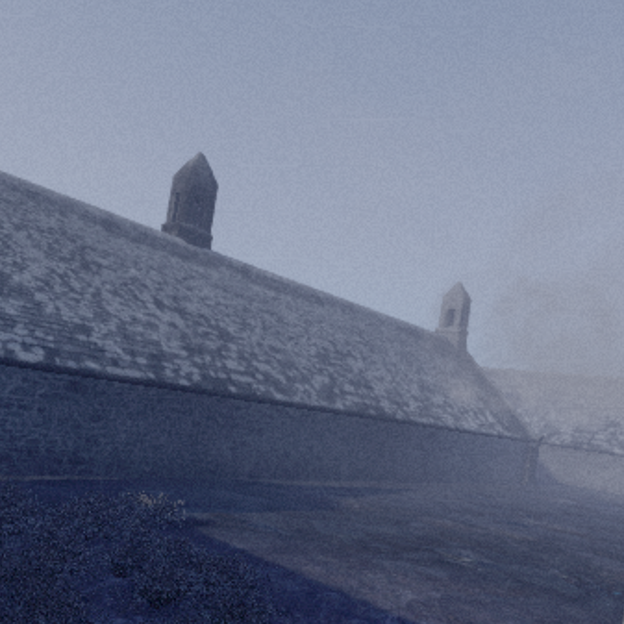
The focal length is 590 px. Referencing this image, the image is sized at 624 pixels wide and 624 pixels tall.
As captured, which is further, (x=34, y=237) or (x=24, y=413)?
(x=34, y=237)

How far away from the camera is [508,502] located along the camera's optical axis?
998 inches

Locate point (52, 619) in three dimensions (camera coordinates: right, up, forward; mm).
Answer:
(-2687, -3187, 5670)

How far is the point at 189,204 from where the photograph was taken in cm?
2636

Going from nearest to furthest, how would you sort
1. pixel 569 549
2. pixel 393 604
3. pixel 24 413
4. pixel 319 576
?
pixel 393 604 → pixel 319 576 → pixel 24 413 → pixel 569 549

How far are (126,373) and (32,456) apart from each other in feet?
11.1

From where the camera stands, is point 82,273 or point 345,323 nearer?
point 82,273

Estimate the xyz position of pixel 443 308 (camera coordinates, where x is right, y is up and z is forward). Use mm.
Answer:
(9340, -29, 43205)

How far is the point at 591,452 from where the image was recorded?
4363 centimetres

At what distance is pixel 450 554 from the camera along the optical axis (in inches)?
511

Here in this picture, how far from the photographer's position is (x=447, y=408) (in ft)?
104

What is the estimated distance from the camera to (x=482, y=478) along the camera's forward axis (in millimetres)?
32950

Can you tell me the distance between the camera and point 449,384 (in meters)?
34.8

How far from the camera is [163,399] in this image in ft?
57.8

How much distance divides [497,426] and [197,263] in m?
20.4

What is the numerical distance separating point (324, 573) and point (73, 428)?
884cm

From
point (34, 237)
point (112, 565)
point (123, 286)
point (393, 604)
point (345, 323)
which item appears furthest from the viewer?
point (345, 323)

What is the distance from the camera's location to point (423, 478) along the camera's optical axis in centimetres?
2839

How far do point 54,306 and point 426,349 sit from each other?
82.4 ft

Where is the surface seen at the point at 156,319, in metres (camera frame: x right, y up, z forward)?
(-5.24, -0.36, 19.79)

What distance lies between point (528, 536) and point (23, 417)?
1464 centimetres

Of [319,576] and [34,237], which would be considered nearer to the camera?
[319,576]

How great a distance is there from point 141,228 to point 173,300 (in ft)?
14.5
